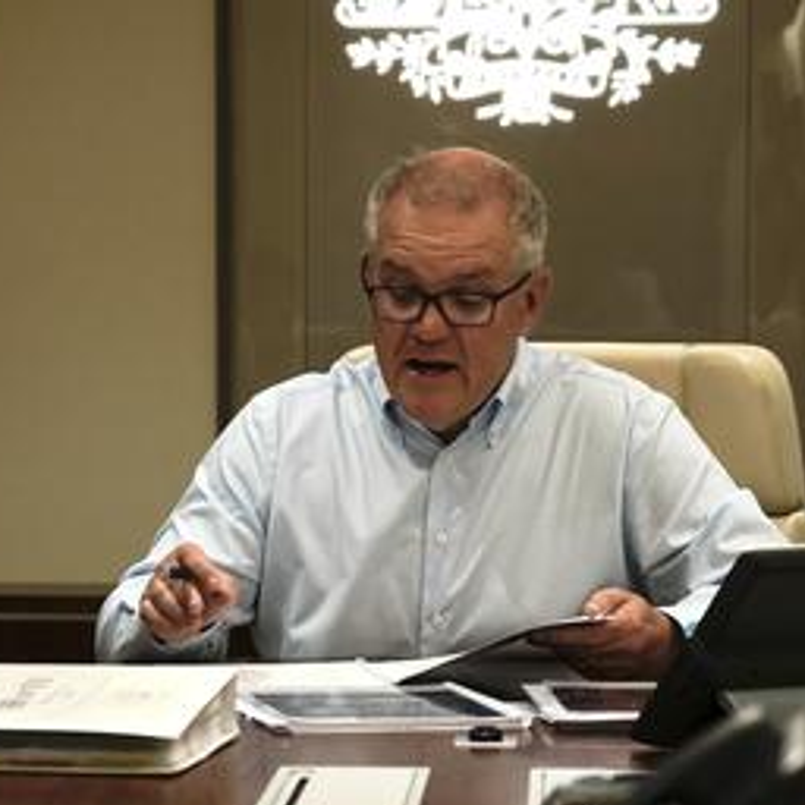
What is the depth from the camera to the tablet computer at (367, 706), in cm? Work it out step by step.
Edge pixels: (243, 715), (523, 710)
True size across the view ≈ 26.4 cm
Size in pixels = √((523 - 243)² + (715 - 710)²) = 280 px
Focal length ≈ 2850 px
Depth = focal length · true size / size in pixels = 2850 · 26.4 / 280 = 268.7 cm
